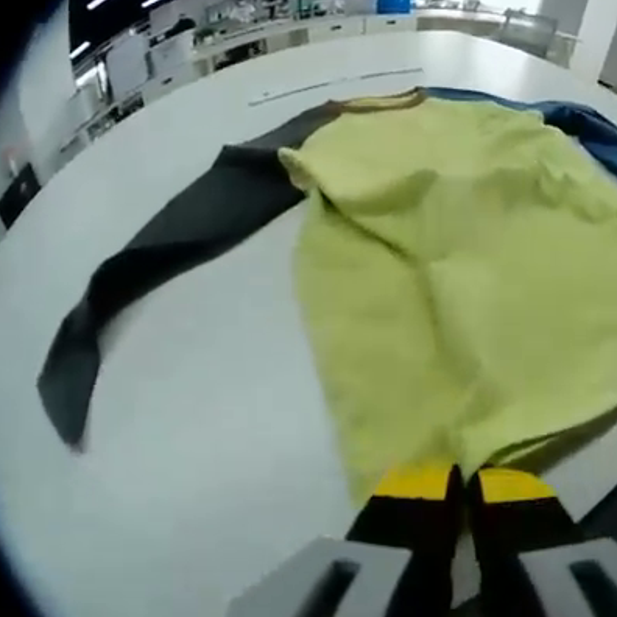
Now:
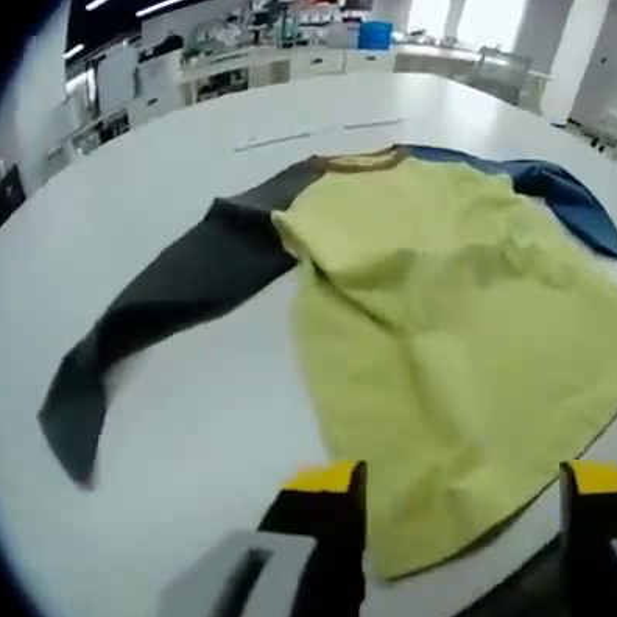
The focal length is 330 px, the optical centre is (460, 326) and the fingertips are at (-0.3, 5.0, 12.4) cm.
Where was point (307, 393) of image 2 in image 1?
[306, 330]
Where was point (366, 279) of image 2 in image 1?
[379, 205]
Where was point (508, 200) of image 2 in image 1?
[538, 131]
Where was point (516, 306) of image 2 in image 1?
[548, 235]
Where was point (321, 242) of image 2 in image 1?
[331, 173]
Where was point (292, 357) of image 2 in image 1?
[292, 291]
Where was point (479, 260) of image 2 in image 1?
[506, 187]
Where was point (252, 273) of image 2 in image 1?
[257, 210]
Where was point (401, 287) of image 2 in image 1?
[417, 211]
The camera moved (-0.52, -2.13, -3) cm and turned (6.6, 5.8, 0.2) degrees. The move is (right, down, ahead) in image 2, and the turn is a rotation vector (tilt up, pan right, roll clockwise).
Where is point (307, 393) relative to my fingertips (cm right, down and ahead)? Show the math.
Same point in image 1: (306, 330)
Lens distortion: large, but it has little effect on this depth
With the camera's turn undone = (306, 330) rotated by (-6.6, -5.8, -0.2) degrees = (262, 370)
Parallax in x = 262 - 307 = -45 px
Pixels from centre = 262 - 460 = -198 px
Depth = (focal length * move right - pixels from centre * move ahead) / parallax = (330 * (-0.52) - (-198) * (-3)) / (-45) = (-171.6 - 594) / (-45) = -765.6 / (-45) = 17.0 cm
Right of the camera ≈ -8.7 cm
Down from the camera ≈ 3.8 cm
From the fingertips = (right, down, depth) - fingertips = (-8.7, 3.8, 17.0) - (-0.3, 5.0, 12.4) = (-8.4, -1.2, 4.6) cm
Between the fingers? no
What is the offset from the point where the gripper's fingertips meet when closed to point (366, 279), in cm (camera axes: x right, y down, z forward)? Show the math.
Same point in image 1: (379, 205)
Lens distortion: too large to triangulate
Depth by eye ≈ 22.6 cm
Right of the camera ≈ -6.7 cm
Down from the camera ≈ -3.3 cm
From the fingertips = (right, down, depth) - fingertips = (-6.7, -3.3, 22.6) - (-0.3, 5.0, 12.4) = (-6.4, -8.3, 10.2) cm
Between the fingers? no
